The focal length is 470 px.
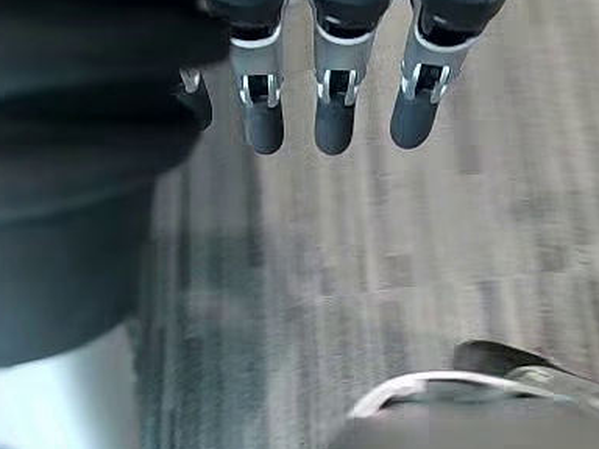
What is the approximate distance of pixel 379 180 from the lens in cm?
65.6

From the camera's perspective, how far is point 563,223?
58.0 cm

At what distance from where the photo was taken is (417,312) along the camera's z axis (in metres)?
0.598

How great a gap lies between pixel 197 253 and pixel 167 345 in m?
0.140

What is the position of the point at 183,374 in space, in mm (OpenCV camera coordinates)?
(-164, 213, 656)

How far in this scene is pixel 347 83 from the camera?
0.158 meters

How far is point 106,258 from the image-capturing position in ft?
0.223

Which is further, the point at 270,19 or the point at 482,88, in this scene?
the point at 482,88

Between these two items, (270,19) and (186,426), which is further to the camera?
(186,426)

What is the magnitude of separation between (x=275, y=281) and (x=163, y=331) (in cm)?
18.5

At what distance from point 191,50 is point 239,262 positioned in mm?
630

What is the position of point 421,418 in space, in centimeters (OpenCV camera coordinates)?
(4.6, 7.4, 17.7)

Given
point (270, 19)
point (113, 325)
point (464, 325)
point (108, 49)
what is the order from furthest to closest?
point (464, 325) > point (270, 19) > point (113, 325) > point (108, 49)

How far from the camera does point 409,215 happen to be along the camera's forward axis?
63.2 cm

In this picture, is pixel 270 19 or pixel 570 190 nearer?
pixel 270 19

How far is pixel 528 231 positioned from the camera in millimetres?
589

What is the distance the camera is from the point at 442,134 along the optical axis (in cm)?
64.5

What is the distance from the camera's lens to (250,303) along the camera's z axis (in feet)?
2.164

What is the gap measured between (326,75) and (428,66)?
33 mm

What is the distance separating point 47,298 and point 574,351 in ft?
1.987

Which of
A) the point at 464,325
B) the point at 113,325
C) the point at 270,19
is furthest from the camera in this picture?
the point at 464,325

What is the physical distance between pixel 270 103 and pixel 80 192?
109 mm

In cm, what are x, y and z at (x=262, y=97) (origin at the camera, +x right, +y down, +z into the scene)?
(-1.2, -4.2, 15.7)
